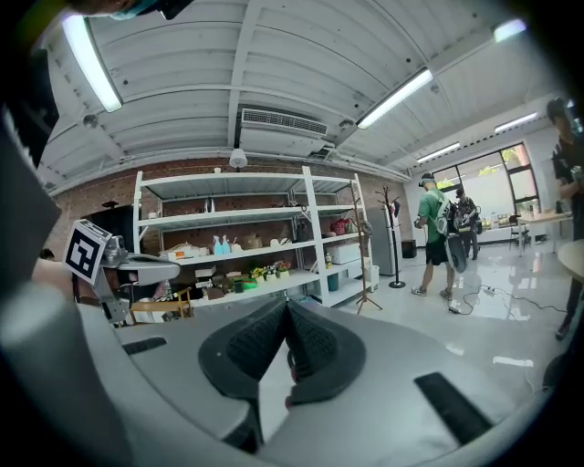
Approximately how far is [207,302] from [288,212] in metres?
1.26

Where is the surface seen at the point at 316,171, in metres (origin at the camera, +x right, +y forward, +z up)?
(0.522, 2.527, 1.185)

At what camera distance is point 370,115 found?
1.26 meters

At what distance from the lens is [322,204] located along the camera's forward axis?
2469 mm

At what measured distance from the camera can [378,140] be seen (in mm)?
2332

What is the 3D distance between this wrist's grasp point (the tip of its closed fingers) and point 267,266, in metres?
1.63

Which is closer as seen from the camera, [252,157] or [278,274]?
[278,274]

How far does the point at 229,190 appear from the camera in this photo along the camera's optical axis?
5.756ft

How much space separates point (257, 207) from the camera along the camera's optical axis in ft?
6.69

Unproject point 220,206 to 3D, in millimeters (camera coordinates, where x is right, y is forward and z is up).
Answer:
(-993, 1840, 374)

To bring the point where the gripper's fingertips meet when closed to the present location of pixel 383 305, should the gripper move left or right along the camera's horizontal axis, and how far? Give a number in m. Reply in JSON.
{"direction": "right", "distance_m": 1.287}

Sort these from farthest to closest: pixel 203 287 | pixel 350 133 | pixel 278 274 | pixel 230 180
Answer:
pixel 350 133 → pixel 278 274 → pixel 230 180 → pixel 203 287

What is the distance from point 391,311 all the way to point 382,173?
3.49 metres

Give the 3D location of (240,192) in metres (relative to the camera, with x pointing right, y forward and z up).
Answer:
(-0.709, 1.889, 0.575)

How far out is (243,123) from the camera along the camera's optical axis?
1.43m

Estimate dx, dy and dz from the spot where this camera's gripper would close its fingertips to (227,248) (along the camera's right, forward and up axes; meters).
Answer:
(-0.632, 1.243, -0.113)

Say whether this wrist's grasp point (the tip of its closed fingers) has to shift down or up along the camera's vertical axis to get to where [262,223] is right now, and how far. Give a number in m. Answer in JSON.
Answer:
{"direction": "up", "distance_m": 0.198}

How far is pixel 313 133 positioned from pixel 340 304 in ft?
8.59

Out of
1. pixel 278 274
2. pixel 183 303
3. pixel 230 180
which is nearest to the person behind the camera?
pixel 183 303

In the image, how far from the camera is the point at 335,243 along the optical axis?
8.198 ft

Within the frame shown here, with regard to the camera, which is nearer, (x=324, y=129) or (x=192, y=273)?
(x=192, y=273)

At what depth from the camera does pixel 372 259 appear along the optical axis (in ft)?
8.98

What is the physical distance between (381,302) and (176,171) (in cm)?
356.0

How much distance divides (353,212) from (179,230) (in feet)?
10.39

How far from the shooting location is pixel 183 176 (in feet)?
3.75

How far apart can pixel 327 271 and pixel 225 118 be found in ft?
8.17

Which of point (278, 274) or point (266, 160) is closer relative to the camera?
point (278, 274)
